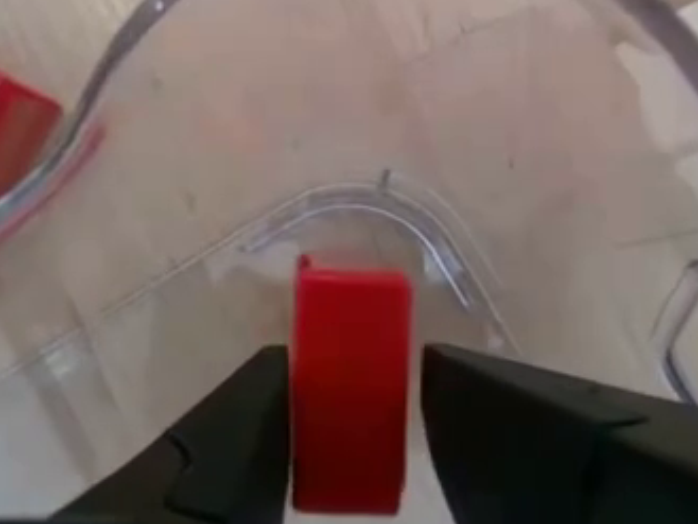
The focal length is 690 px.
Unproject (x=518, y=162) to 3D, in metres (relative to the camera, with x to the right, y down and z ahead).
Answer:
(0.038, -0.022, 0.158)

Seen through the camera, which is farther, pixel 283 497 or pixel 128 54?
pixel 128 54

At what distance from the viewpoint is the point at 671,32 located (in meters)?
0.157

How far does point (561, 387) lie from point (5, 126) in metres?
0.122

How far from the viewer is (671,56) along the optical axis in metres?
0.157

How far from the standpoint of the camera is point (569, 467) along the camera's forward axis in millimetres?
64

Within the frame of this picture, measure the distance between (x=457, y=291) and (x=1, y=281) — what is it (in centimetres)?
10.9

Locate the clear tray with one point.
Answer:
[554,9]

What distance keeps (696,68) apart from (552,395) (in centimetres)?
11.5

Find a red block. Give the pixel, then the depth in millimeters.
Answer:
(351,385), 94 millimeters

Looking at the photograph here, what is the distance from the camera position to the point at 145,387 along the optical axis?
0.161 metres

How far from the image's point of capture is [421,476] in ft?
0.524

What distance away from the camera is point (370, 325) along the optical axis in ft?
0.311

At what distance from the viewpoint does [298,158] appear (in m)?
0.159

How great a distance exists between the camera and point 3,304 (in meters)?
0.161

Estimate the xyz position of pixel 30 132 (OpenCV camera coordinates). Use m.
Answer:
(-0.072, -0.029, 0.151)

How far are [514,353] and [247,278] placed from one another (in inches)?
2.49
